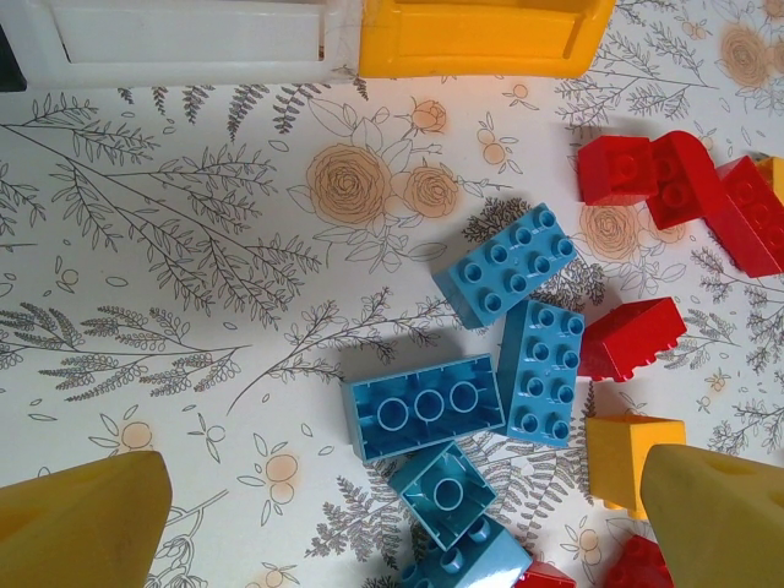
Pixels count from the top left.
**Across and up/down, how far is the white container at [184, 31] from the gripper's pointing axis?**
0.079 m to the left, 0.083 m up

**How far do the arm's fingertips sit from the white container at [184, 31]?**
about 0.171 m

